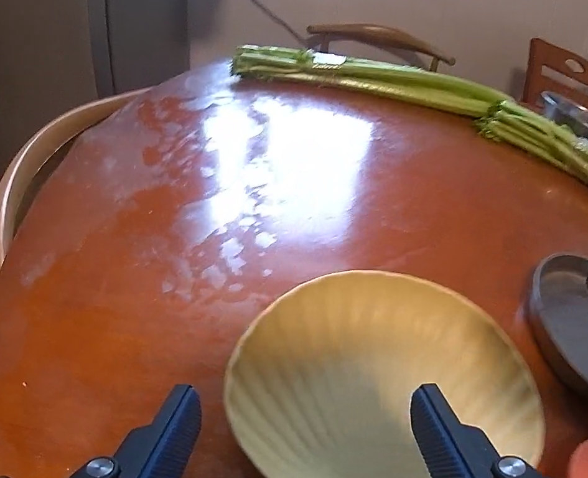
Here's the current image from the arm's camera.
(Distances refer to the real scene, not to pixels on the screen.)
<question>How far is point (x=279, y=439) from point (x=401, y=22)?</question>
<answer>137.7 centimeters</answer>
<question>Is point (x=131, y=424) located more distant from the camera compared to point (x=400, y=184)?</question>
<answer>no</answer>
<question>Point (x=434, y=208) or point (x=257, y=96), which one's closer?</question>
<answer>point (x=434, y=208)</answer>
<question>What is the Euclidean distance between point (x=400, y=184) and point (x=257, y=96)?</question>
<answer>23.1 centimeters</answer>
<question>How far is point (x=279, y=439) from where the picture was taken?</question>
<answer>14.8 centimeters</answer>
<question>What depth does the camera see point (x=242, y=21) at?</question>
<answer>118.7 centimeters</answer>
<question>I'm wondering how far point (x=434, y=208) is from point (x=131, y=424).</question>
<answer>27.9 centimeters</answer>
